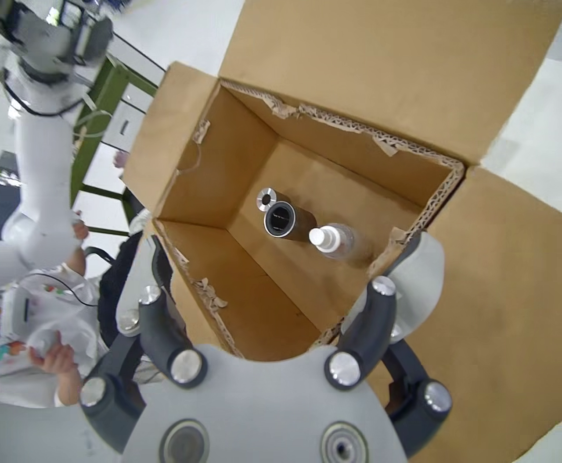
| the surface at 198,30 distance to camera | 75.7in |
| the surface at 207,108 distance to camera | 11.4in |
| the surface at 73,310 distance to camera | 25.4in |
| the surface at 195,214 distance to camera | 14.6in |
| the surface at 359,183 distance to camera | 11.8in |
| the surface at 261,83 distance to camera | 8.6in |
